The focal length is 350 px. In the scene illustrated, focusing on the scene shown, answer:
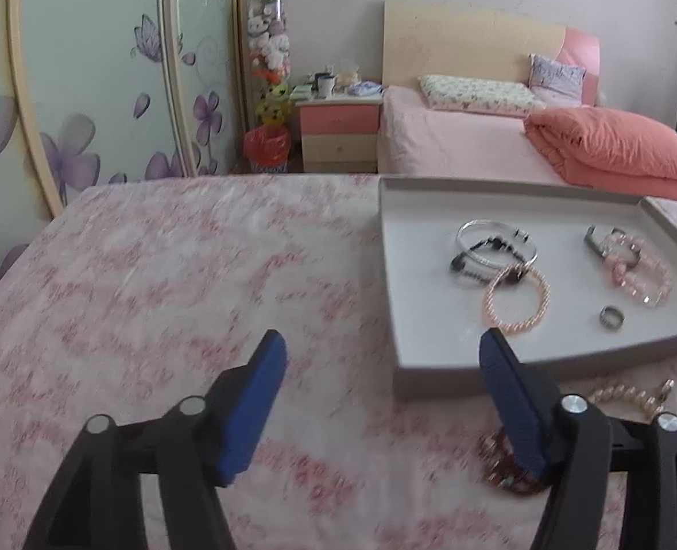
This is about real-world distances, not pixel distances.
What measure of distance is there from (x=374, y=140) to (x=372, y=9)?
0.835 metres

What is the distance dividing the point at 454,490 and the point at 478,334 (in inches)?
4.21

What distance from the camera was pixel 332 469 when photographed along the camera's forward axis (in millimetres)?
161

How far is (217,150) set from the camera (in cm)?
173.2

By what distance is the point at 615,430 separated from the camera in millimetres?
58

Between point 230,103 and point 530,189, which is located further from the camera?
point 230,103

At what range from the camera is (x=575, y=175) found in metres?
0.994

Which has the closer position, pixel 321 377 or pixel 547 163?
pixel 321 377

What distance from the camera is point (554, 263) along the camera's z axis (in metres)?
0.265

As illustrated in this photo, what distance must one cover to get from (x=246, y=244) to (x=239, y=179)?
0.139 metres

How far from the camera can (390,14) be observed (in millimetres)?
1592

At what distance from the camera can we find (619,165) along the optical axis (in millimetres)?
875

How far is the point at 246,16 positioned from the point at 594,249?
2.153m

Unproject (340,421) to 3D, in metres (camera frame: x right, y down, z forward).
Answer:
(0.000, 0.080, 0.182)

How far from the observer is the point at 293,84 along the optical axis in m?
1.954

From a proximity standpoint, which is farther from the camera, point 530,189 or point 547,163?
point 547,163

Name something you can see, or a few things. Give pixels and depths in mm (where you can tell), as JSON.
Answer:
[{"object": "pink pearl bracelet", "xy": [518, 301]}, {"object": "silver bangle", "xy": [492, 247]}, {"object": "grey tray", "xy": [443, 379], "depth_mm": 169}, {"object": "silver ring", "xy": [612, 317]}, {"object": "dark red bead bracelet", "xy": [506, 471]}, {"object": "cuff", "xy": [630, 264], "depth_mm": 247}]

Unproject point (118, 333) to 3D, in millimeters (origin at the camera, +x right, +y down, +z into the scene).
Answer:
(-169, 47, 228)
